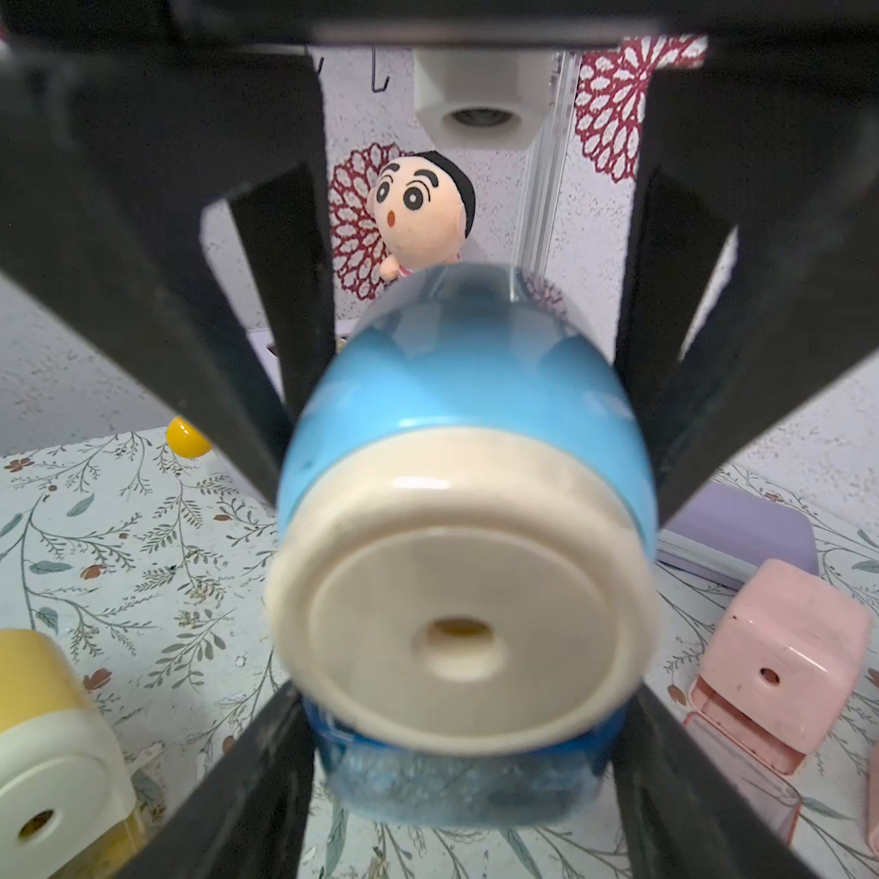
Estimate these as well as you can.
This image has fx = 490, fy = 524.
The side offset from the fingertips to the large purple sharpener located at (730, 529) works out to 19.0 cm to the right.
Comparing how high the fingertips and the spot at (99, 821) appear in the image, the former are higher.
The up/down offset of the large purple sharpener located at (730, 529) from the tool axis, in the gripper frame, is 12.9 cm down.
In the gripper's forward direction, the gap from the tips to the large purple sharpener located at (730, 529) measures 22.7 cm.
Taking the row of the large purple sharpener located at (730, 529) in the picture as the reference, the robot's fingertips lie below it.
